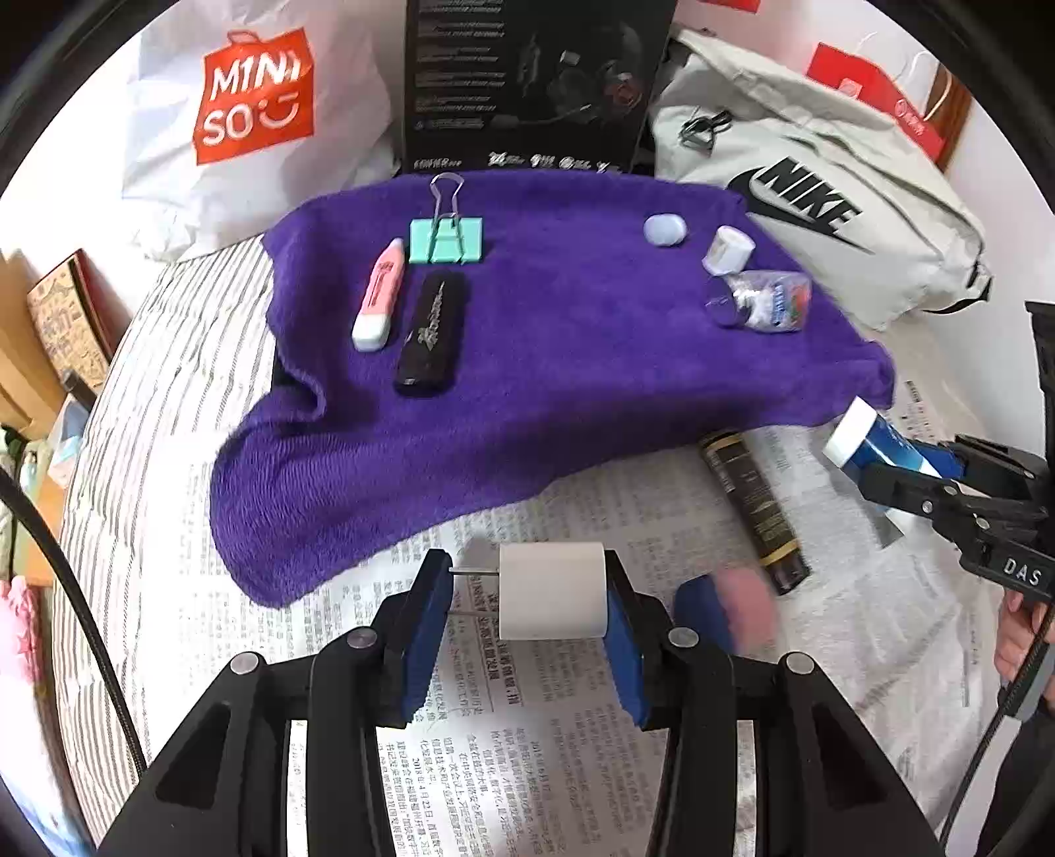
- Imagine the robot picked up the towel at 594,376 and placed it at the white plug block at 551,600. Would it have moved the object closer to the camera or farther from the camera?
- Closer.
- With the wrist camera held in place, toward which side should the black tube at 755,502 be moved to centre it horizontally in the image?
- Left.
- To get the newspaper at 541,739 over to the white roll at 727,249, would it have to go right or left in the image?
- Right.
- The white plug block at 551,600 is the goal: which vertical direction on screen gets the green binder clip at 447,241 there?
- Down.
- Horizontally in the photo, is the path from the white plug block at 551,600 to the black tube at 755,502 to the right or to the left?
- Right.
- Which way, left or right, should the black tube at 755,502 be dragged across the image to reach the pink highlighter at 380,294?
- Left.
